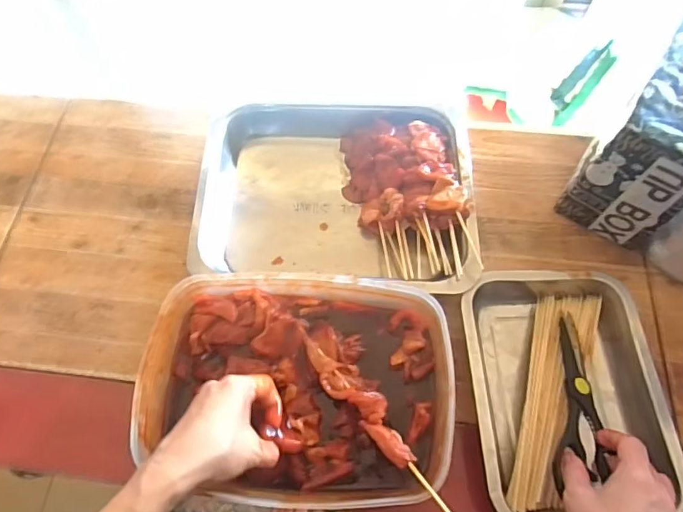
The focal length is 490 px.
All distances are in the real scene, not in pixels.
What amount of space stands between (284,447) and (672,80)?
52.8 centimetres

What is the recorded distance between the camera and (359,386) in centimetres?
48.2

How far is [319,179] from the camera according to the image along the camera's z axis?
66.0cm

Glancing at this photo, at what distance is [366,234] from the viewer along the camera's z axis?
2.126 ft

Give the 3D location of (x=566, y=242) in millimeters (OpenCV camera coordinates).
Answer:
(280, -18, 628)

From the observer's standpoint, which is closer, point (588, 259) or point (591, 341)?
point (591, 341)

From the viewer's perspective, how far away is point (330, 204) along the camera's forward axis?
0.65 m

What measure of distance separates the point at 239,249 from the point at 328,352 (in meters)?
0.19

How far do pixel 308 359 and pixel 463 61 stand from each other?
105.2 cm

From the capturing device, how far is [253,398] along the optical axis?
1.438ft

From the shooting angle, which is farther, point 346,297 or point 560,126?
point 560,126

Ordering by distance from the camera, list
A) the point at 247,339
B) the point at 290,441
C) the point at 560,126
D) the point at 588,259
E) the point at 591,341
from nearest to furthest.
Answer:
the point at 290,441, the point at 247,339, the point at 591,341, the point at 588,259, the point at 560,126

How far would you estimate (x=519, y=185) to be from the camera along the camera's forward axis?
25.57 inches

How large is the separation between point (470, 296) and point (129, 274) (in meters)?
0.41

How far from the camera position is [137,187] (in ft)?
2.15

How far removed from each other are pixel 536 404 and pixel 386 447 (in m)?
0.20

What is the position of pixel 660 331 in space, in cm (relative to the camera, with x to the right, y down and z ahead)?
(36.2, 8.5, 58.3)

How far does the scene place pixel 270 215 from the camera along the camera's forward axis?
63.7 centimetres

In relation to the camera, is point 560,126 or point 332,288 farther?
point 560,126

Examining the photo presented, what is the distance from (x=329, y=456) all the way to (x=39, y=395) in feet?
1.12

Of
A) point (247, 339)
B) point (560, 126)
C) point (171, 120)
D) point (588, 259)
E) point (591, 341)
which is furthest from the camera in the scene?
point (560, 126)

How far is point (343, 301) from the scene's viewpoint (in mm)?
525

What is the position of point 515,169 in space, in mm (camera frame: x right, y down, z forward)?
(229, -117, 659)
